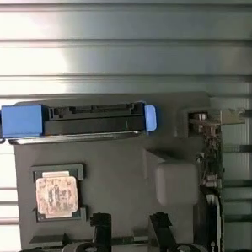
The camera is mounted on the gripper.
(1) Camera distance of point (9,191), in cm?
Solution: 36.2 cm.
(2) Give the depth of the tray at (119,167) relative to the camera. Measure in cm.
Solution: Around 36.1 cm.
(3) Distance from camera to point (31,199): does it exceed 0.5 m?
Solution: no
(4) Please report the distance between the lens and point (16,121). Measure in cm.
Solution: Looks like 20.7 cm.
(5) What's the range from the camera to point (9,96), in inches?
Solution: About 14.2 in.
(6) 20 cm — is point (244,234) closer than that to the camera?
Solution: no
